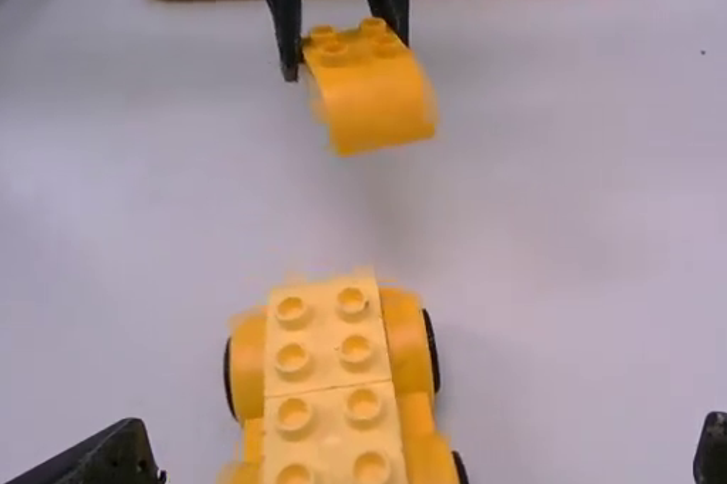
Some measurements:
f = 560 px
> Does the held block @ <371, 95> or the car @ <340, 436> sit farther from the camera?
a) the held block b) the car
a
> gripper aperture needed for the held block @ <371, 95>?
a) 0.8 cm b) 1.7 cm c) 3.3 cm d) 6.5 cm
c
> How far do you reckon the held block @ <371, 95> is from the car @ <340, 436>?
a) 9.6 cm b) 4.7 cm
a
